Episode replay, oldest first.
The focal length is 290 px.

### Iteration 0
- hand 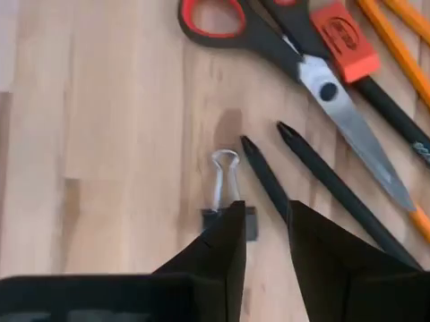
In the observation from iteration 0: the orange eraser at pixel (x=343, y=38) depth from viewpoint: 153 mm

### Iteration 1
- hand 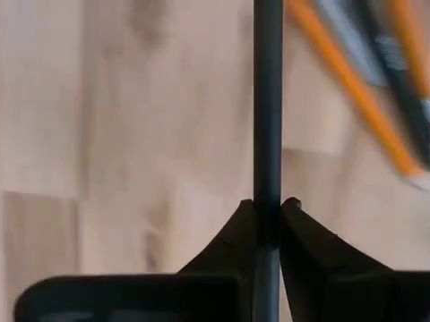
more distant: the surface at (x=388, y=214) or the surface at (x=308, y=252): The surface at (x=388, y=214)
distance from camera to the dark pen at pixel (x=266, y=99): 94 mm
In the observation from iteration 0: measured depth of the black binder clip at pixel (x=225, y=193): 179 mm

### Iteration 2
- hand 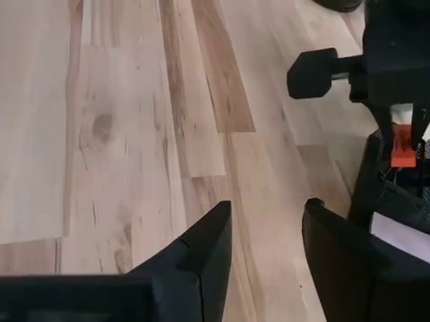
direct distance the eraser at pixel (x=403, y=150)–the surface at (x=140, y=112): 264 mm
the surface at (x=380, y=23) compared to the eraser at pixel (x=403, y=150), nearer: The surface at (x=380, y=23)
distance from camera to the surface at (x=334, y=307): 74 mm
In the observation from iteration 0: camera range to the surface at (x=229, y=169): 179 mm
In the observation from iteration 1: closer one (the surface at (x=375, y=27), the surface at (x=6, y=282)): The surface at (x=375, y=27)
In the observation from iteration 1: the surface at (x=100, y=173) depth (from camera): 157 mm
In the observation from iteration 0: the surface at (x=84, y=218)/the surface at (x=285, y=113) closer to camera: The surface at (x=285, y=113)
